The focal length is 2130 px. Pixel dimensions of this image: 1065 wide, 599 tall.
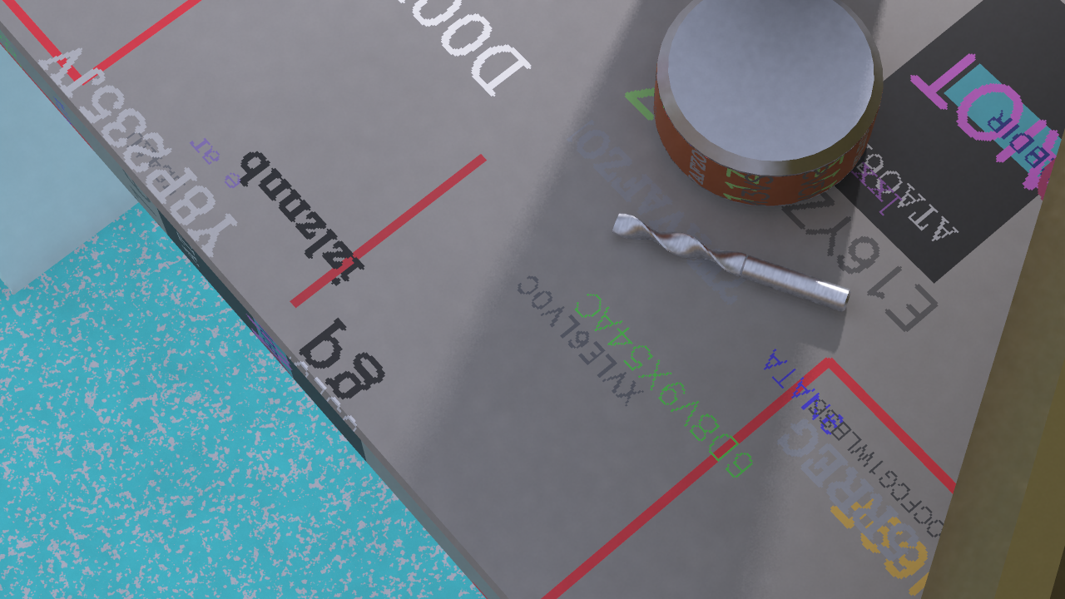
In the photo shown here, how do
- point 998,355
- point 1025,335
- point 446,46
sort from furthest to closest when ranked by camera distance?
point 446,46, point 998,355, point 1025,335

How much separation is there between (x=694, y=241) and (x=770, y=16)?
9.0 centimetres

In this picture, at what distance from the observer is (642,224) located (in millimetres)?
800

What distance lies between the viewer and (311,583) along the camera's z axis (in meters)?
1.559

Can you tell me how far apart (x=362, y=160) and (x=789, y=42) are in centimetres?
16.9

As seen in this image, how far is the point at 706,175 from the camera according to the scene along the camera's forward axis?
0.800 metres

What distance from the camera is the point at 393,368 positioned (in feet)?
2.587

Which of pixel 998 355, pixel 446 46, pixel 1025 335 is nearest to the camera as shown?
pixel 1025 335

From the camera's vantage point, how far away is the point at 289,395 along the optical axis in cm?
161.5

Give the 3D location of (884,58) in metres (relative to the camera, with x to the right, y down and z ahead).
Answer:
(0.138, -0.095, 0.837)

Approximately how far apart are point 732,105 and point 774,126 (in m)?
0.017

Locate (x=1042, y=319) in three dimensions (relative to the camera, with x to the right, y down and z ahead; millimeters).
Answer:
(156, 6, 652)

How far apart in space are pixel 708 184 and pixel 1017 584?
0.303 meters

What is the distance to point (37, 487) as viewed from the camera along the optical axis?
1589mm

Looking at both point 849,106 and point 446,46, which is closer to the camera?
point 849,106

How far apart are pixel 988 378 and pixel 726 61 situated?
15.2cm

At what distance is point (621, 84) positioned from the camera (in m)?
0.833

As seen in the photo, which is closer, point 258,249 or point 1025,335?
point 1025,335

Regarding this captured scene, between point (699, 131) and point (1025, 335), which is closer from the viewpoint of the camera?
point (1025, 335)

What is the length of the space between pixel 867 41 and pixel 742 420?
0.496 ft

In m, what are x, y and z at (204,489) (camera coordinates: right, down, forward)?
(-0.245, 0.142, 1.587)

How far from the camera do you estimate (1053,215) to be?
739 millimetres

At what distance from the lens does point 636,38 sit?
2.759 feet
